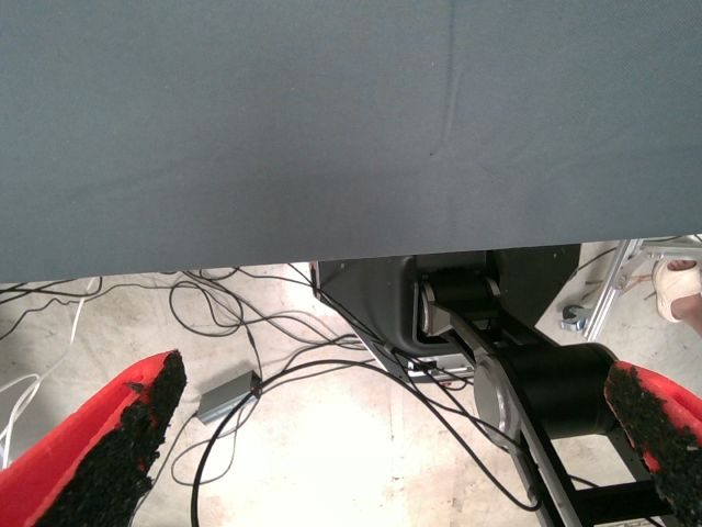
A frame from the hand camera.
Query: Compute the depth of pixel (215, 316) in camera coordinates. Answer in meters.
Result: 1.455 meters, roughly.
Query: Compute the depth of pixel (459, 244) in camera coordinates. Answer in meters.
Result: 0.299 meters, roughly.
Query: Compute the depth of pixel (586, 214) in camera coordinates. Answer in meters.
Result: 0.300 meters, roughly.
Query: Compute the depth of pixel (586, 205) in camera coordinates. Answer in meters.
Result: 0.296 meters, roughly.
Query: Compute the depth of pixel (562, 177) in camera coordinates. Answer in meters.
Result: 0.284 meters, roughly.
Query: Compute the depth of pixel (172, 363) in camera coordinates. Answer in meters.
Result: 0.089 meters, roughly.
